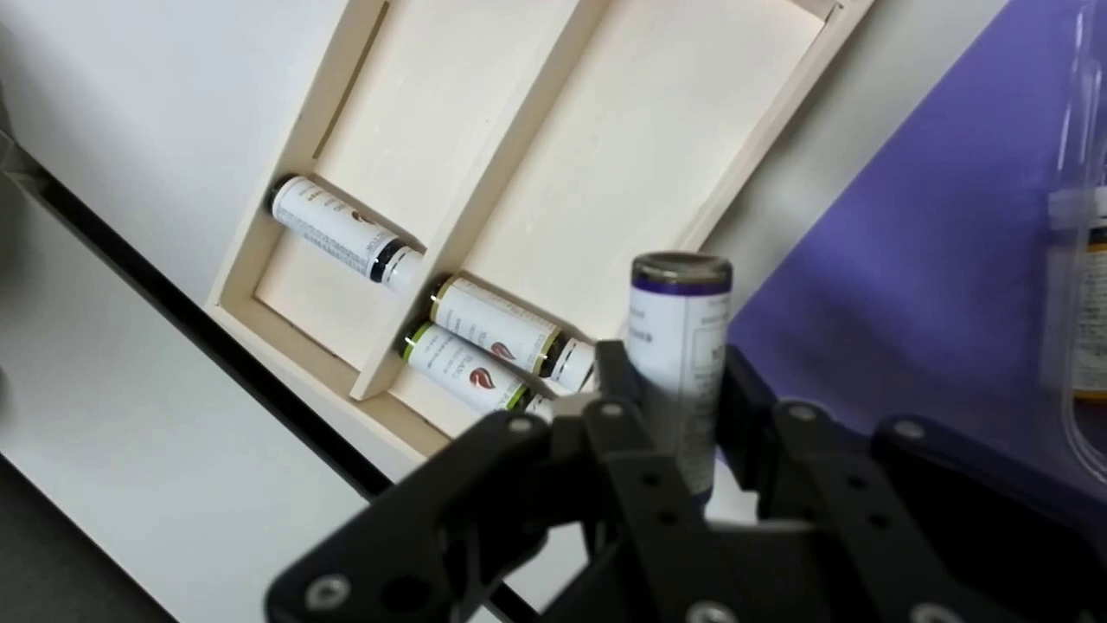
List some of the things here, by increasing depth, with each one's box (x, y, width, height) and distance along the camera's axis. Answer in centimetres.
purple sheet: [730, 0, 377, 497], 25.8 cm
wooden divided tray: [208, 0, 664, 456], 28.7 cm

